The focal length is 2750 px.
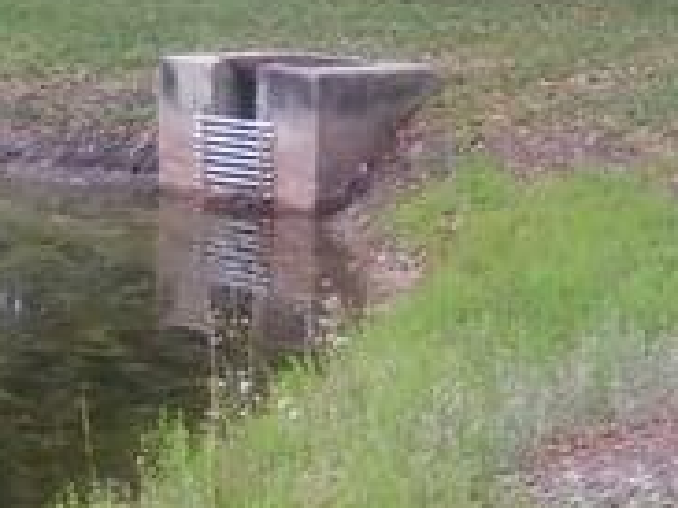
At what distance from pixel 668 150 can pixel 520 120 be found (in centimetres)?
203

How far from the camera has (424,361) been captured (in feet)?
32.0

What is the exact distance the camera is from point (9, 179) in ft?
59.6

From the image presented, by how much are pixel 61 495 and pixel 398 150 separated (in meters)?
7.87

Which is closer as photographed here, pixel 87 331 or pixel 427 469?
pixel 427 469

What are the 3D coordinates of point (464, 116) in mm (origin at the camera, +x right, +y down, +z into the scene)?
(791, -860, 17273)

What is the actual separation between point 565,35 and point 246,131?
360cm

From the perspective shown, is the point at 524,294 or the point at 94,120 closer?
the point at 524,294

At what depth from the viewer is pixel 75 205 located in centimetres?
1724

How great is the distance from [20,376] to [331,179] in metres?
5.34

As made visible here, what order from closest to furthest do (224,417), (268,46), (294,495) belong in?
(294,495) < (224,417) < (268,46)

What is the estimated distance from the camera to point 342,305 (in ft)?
43.7

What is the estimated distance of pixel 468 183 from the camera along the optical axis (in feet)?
50.8

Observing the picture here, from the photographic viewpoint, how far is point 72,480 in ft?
32.1

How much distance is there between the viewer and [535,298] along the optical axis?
11074 millimetres

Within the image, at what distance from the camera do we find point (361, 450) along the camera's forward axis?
7976 mm

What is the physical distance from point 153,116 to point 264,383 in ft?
24.9

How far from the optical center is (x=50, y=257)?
49.8 feet

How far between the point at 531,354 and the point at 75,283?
200 inches

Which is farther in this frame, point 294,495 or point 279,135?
point 279,135

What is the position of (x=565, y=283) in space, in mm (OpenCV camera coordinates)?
(930, 122, 11307)

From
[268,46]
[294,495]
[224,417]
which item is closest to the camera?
[294,495]

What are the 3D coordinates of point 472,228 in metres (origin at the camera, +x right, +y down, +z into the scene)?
(0.68, -0.13, 14.12)
